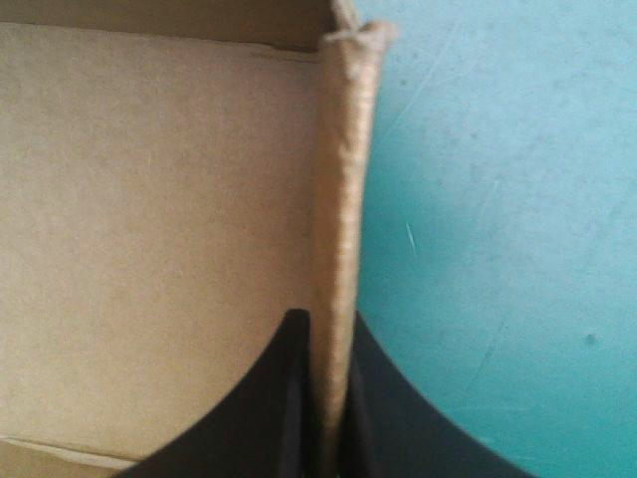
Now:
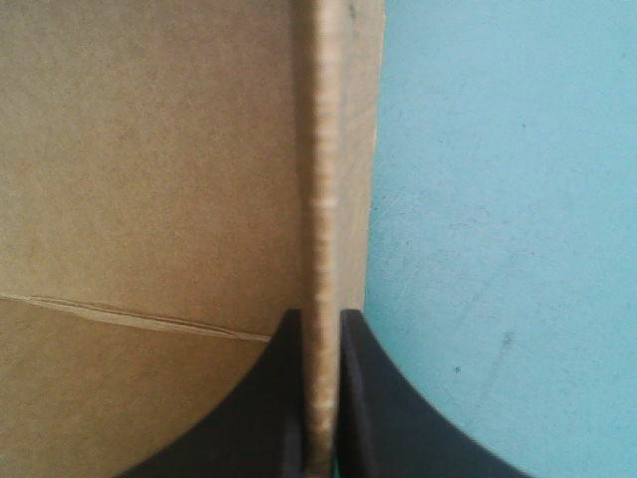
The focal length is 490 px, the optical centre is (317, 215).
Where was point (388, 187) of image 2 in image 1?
[421, 34]
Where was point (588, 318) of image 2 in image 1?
out of view
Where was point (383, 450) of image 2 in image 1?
on the gripper
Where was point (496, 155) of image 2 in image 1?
out of view
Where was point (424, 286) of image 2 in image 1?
[516, 211]
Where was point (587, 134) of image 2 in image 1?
out of view
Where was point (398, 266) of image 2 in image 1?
[463, 185]
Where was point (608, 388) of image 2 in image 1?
out of view
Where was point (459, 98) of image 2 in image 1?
out of view
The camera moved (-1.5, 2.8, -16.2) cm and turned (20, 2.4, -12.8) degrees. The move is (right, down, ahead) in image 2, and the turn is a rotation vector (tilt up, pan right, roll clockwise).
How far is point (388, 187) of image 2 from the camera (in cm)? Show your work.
Same point in image 1: (421, 34)
Lens distortion: small
Corrected for the turn = (421, 34) rotated by (-20, -2.4, 12.8) degrees = (411, 235)
Parallax in y = 235 - 187 = 48 px
Pixels from centre = 235 - 215 = 20 px
Depth = (focal length * move down - pixels from centre * move ahead) / parallax = (490 * 2.8 - 20 * (-16.2)) / 48 = (1372 - (-324)) / 48 = 1696 / 48 = 35.3 cm
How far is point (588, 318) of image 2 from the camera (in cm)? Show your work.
Same point in image 1: out of view, so can't triangulate
Depth ~ 32.3 cm
